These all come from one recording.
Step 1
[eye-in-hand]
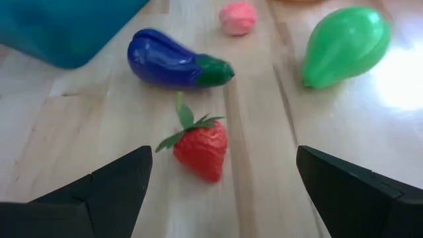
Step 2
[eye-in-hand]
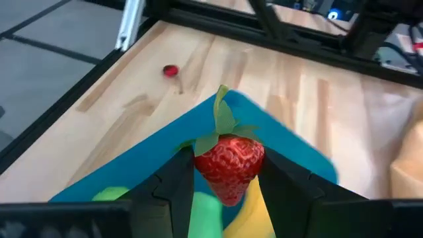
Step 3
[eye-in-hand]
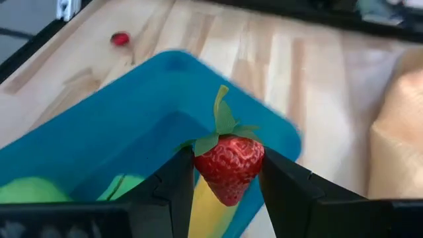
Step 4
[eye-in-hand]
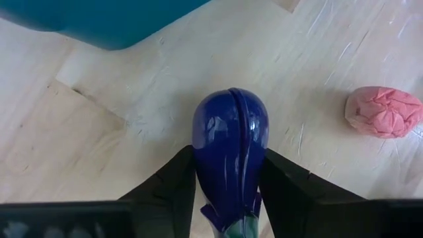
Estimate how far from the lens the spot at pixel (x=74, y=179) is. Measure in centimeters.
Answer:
~10.6 cm
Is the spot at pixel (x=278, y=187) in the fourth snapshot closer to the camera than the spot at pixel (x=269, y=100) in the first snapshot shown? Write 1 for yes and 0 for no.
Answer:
1
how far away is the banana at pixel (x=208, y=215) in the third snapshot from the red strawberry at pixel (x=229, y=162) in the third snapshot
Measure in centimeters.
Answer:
~6.7 cm
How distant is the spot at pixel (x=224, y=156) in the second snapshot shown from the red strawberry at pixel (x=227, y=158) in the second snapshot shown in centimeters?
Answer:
~0.2 cm
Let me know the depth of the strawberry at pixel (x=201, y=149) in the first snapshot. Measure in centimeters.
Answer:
~11.4 cm
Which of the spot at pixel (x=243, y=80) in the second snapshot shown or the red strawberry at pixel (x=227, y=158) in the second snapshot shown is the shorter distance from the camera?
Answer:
The red strawberry at pixel (x=227, y=158) in the second snapshot shown
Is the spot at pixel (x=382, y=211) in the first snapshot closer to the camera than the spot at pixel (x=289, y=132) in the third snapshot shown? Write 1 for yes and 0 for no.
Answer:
1
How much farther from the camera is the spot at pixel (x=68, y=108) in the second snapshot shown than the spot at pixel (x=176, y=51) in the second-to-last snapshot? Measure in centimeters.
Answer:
8.9 cm
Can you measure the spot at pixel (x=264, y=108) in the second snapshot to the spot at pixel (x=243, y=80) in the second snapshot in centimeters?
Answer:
~5.7 cm
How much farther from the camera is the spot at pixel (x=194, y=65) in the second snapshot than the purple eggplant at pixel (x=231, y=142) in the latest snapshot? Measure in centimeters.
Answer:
25.2 cm
